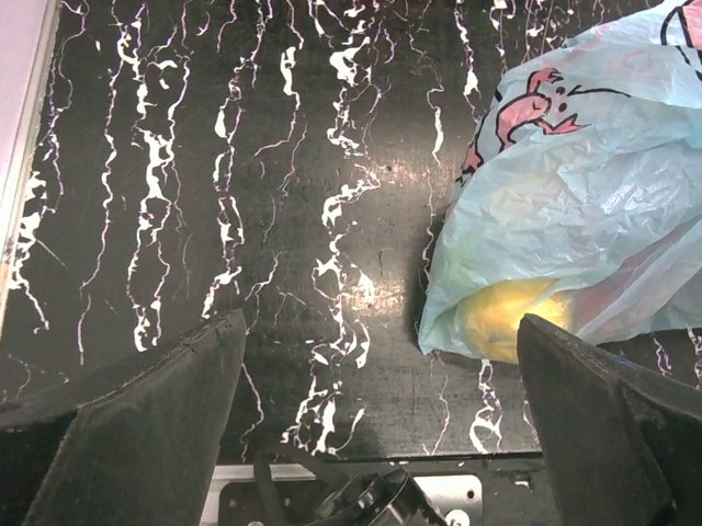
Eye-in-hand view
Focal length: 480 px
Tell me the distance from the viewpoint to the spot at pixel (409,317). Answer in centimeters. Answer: 39.9 cm from the camera.
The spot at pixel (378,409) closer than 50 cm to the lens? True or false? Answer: True
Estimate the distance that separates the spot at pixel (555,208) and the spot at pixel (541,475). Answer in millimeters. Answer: My estimate is 231 mm.
